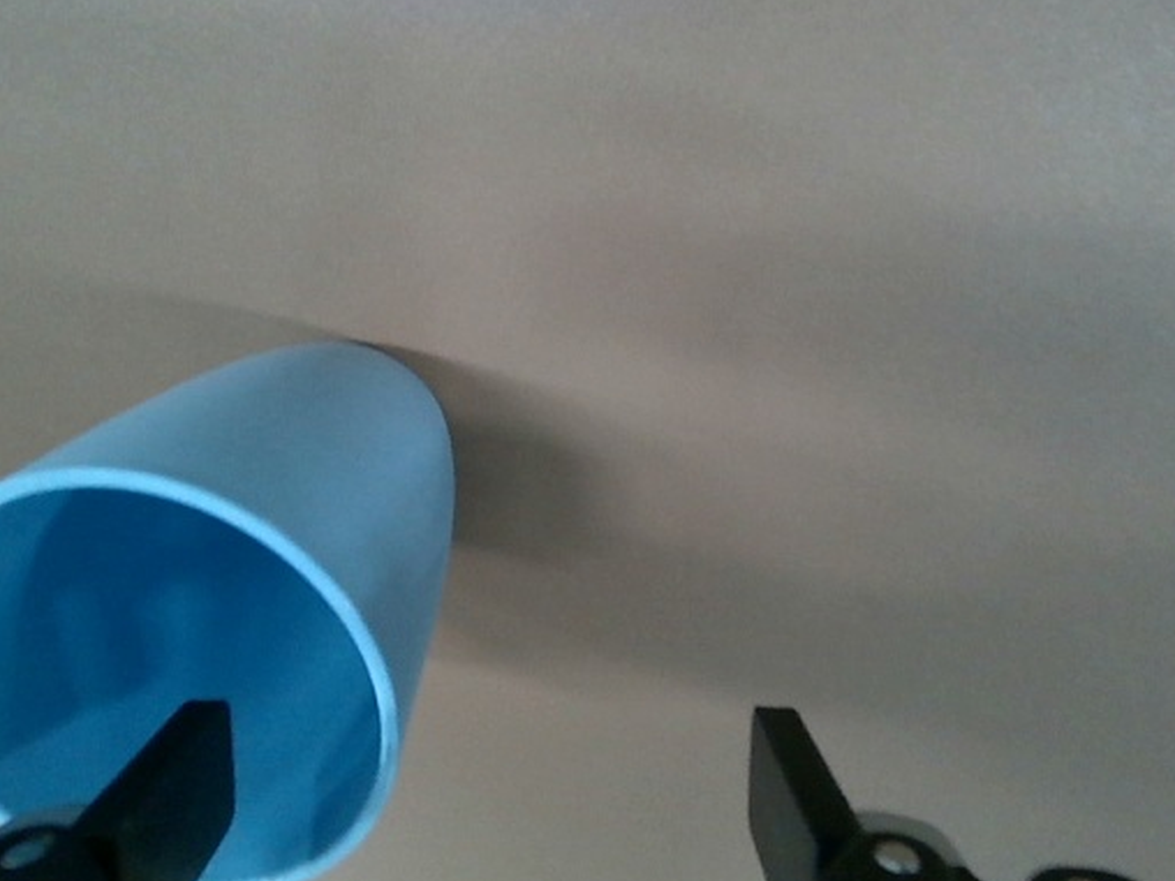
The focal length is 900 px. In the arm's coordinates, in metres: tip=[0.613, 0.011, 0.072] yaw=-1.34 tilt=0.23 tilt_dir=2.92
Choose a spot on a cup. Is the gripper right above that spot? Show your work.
Cup: at (52, 606)
Where the gripper would land: (543, 539)
Gap right in the picture ≈ -0.082 m
Gap up in the picture ≈ 0.021 m, after correcting for the viewing angle (in raw pixels, the point is below the landing spot)
Picture right, in the arm's axes = (cos(yaw), sin(yaw)) = (cos(-1.34), sin(-1.34)) = (0.229, -0.973)
Picture up, in the arm's axes = (-sin(yaw), cos(yaw)) = (0.973, 0.229)
Move = gap right × picture right + gap up × picture up = -0.082 × (0.229, -0.973) + 0.021 × (0.973, 0.229) = (0.002, 0.085) m
Goal = tip + move = (0.613, 0.011) + (0.002, 0.085) = (0.615, 0.096) m
Length of the move = √(0.002² + 0.085²) = 0.085 m
Lined up (within 0.02 m)? 0.085 ≥ 0.02, so no
